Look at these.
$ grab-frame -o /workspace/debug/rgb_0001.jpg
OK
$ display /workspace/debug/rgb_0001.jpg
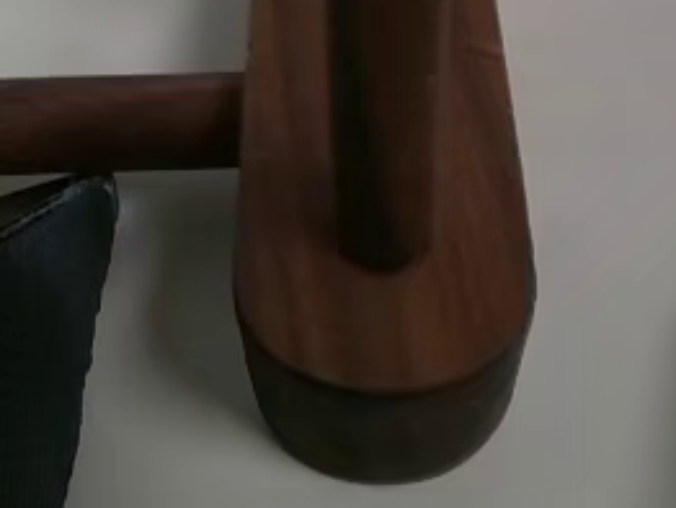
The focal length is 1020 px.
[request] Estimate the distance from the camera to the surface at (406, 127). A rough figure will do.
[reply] 3 inches.
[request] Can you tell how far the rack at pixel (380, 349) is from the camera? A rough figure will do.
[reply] 3 inches.
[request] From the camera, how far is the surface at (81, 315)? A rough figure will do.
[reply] 4 inches.
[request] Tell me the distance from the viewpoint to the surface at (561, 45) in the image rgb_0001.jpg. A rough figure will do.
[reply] 5 inches.
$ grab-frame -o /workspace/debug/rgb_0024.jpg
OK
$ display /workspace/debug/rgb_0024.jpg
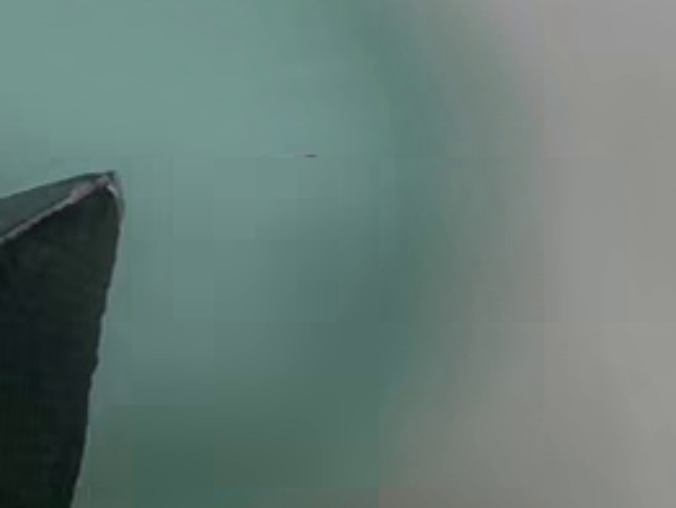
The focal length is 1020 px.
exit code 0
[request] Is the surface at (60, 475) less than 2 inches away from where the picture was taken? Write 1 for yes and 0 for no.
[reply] 0
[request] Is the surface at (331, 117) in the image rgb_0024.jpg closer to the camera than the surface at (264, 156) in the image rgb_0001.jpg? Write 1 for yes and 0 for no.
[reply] 0
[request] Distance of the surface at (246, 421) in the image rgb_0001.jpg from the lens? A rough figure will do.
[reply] 4 inches.
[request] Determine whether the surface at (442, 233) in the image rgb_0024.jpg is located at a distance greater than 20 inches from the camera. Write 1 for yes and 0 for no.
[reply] 0
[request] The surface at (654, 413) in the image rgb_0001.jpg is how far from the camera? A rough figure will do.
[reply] 4 inches.
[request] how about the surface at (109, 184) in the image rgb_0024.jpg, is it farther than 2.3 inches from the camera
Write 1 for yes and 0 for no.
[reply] 1
